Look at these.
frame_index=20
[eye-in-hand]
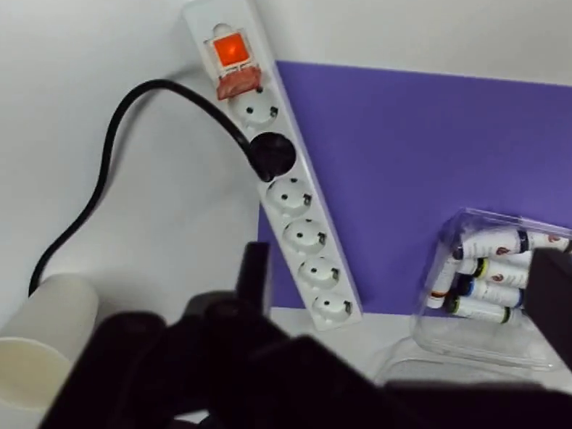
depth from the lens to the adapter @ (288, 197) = 46.0 cm
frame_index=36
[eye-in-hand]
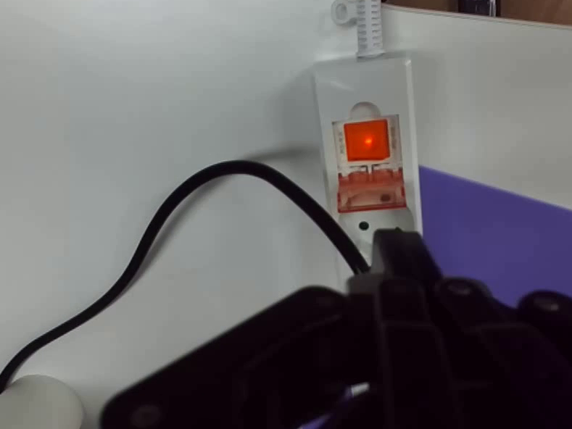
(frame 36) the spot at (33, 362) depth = 39.4 cm
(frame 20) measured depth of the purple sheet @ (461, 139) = 46.8 cm
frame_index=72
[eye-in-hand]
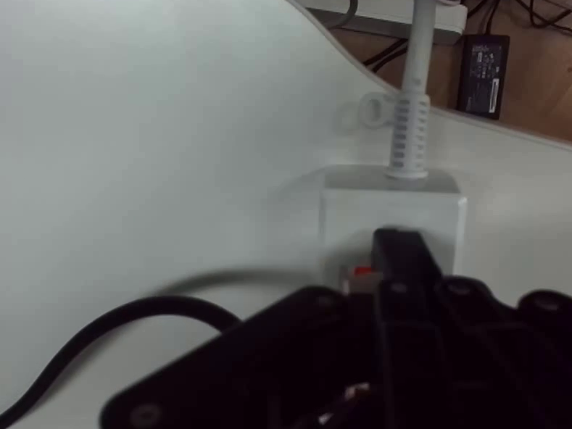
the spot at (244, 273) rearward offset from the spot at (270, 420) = 12.6 cm
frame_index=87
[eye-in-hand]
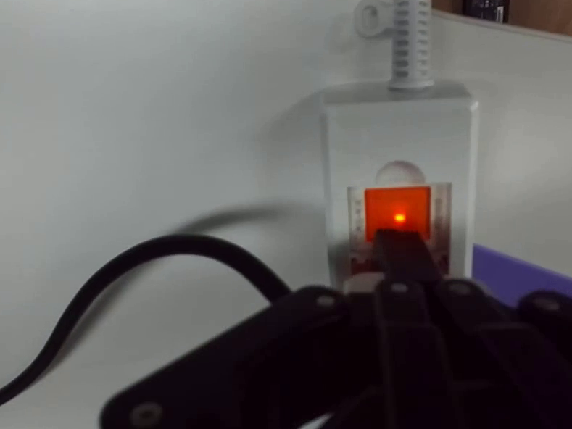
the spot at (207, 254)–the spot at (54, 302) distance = 11.1 cm
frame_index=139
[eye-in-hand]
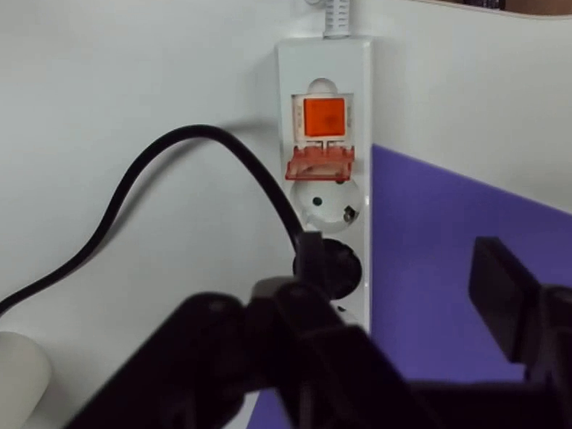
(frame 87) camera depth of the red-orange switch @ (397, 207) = 17.1 cm
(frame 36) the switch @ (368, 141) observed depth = 26.0 cm
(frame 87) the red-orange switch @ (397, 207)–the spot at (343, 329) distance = 6.3 cm
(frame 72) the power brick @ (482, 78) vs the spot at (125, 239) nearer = the spot at (125, 239)
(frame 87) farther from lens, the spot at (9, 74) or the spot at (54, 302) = the spot at (54, 302)
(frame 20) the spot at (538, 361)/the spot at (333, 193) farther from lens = the spot at (538, 361)
